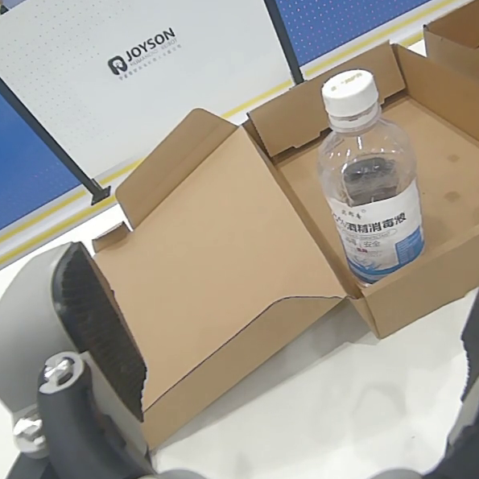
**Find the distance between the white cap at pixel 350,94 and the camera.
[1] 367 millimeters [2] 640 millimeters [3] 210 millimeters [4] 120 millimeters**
[3]

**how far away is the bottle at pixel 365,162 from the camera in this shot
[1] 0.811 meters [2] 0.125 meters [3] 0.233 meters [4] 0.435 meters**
[3]

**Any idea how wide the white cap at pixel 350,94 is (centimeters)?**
3.0 centimeters

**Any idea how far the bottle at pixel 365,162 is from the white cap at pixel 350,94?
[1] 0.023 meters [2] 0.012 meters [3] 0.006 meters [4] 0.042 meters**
[4]

